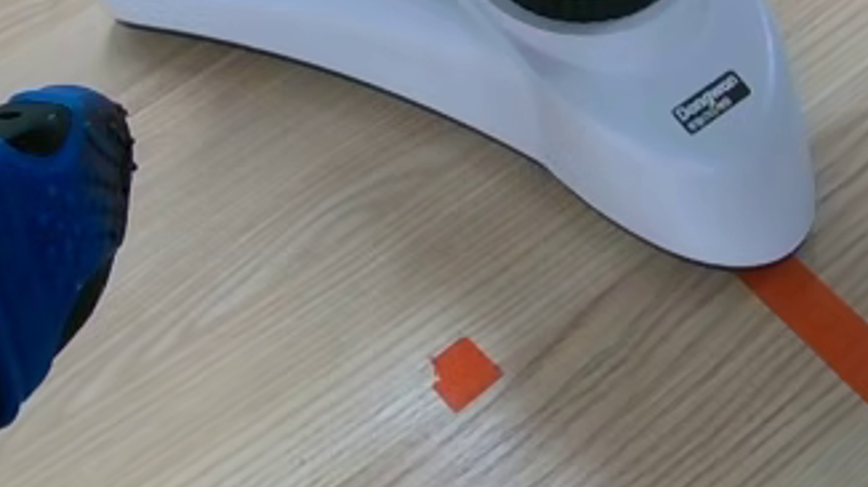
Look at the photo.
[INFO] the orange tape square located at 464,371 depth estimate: 33.4 cm
